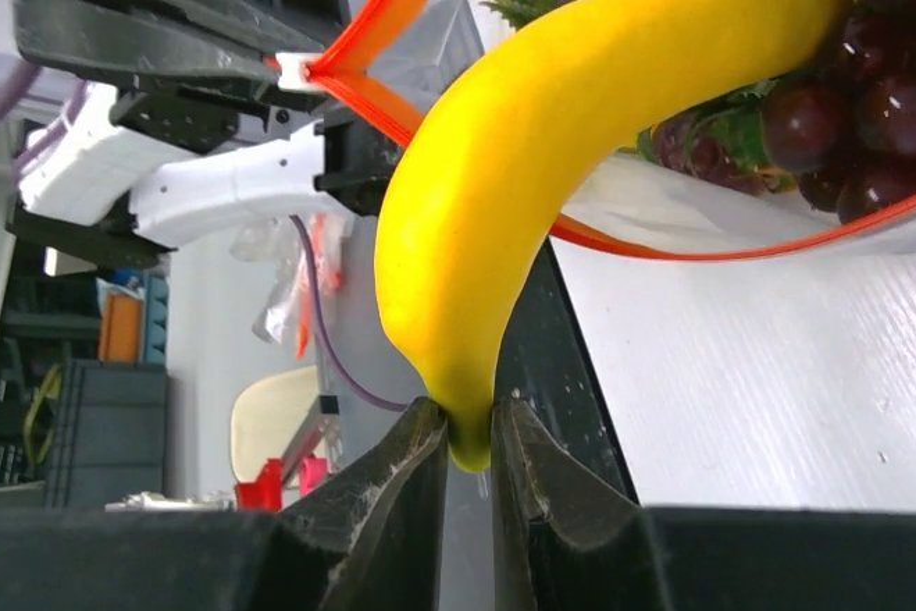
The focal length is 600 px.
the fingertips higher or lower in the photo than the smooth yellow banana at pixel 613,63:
Lower
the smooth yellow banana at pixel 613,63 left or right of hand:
Right
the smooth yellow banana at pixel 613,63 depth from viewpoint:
12.2cm
